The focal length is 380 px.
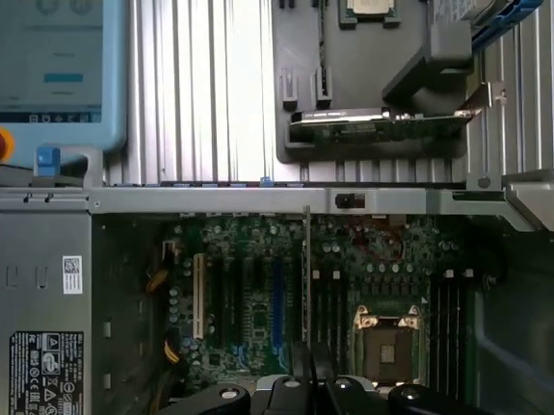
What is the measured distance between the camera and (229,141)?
0.418 metres

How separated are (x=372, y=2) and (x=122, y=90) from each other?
0.277 metres

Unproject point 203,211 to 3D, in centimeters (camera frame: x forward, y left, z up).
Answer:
(24.9, 4.8, -0.3)

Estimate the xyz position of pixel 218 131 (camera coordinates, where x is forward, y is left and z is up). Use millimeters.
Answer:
(418, 64, 84)

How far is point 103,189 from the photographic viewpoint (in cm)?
25.0

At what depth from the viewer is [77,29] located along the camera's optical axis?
0.390 meters

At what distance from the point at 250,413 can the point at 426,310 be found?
0.349m

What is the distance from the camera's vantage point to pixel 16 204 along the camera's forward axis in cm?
25.0

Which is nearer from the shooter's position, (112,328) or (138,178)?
(112,328)

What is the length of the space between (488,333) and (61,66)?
1.686 ft

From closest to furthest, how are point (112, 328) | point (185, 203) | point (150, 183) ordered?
point (185, 203) → point (112, 328) → point (150, 183)

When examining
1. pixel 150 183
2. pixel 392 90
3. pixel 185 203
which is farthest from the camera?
pixel 150 183

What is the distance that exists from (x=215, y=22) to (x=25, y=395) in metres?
0.386

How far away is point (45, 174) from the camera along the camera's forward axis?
258 millimetres

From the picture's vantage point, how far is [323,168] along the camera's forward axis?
1.374 ft

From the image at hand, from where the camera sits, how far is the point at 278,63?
412mm

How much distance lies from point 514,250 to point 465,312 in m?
0.097

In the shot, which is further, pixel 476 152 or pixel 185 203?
pixel 476 152

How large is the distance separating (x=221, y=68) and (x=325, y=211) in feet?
0.819

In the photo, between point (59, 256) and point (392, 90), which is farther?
point (392, 90)

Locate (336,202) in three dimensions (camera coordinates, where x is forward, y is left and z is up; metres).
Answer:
(0.248, -0.039, 0.003)

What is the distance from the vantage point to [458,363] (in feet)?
1.290

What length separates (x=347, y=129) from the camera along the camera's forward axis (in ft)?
1.154
